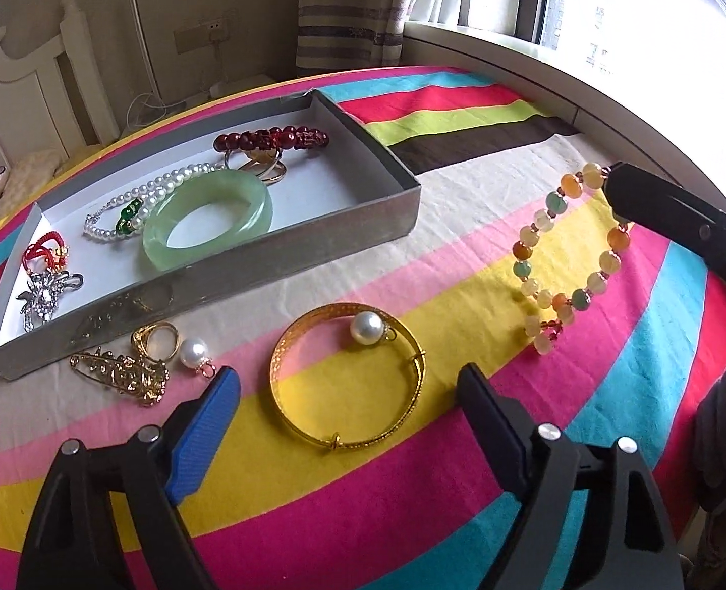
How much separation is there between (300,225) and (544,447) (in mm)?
118

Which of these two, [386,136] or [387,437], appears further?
[386,136]

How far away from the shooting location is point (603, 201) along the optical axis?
198 mm

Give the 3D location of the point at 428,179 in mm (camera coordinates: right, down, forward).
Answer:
(45, -78, 198)

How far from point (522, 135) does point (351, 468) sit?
325mm

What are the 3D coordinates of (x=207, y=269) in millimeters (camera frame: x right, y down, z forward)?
(-66, -11, 120)

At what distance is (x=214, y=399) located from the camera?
0.287 ft

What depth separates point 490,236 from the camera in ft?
0.554

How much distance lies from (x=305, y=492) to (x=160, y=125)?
39.7 centimetres

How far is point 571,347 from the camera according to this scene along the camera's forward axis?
129 mm

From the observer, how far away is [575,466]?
0.176ft

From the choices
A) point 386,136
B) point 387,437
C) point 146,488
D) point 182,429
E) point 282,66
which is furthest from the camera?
point 282,66

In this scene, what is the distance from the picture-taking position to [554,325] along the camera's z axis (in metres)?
0.124

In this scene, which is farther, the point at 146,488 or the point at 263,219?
the point at 263,219

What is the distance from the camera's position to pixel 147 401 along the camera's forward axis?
0.346ft

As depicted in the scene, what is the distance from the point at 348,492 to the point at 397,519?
2.1 cm

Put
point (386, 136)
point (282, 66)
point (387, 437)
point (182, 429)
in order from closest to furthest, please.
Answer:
point (182, 429)
point (387, 437)
point (386, 136)
point (282, 66)

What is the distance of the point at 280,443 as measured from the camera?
10.5cm

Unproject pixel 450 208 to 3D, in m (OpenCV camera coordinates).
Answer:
(0.054, -0.053, 0.182)

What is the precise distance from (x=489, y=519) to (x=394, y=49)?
2.228 feet

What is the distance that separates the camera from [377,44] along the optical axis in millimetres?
476

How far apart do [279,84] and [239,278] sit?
330mm

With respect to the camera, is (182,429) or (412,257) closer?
(182,429)
